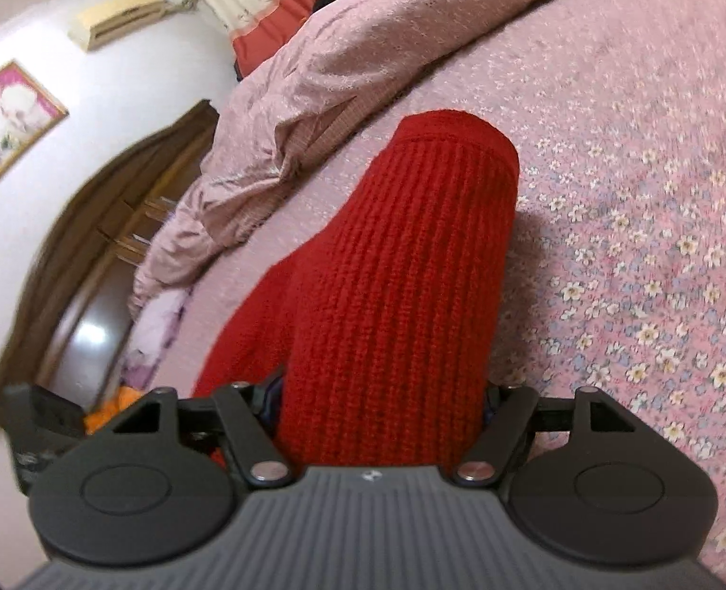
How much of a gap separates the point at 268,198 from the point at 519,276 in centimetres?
62.2

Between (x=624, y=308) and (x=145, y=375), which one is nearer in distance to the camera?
(x=624, y=308)

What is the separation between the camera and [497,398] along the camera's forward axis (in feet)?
0.310

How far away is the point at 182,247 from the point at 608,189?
0.957 metres

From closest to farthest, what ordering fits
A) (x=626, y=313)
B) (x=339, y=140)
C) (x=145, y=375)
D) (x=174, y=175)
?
(x=626, y=313) < (x=339, y=140) < (x=145, y=375) < (x=174, y=175)

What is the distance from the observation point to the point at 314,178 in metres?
0.628

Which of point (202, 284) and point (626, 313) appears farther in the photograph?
point (202, 284)

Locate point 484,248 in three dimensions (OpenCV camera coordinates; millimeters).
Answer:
(40, -15, 111)

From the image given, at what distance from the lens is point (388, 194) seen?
119mm

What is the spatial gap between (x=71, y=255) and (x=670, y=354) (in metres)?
1.691

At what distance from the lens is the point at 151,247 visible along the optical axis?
102.1 centimetres

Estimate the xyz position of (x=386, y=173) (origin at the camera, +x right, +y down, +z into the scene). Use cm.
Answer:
(0.9, -4.6, 12.7)

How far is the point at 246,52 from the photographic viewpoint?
202.3cm

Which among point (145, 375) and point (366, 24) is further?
point (145, 375)

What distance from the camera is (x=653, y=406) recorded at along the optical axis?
10.2cm

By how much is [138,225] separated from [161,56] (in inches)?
55.56

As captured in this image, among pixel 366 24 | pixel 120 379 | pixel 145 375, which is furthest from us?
pixel 120 379

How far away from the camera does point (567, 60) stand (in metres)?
0.257

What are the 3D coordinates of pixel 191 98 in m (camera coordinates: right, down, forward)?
(-1.125, -1.256, 1.843)

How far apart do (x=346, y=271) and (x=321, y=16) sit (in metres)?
1.282

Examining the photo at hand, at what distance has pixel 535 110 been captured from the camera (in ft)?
0.850

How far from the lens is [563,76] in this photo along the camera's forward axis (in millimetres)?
251

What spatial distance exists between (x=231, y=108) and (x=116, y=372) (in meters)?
1.095
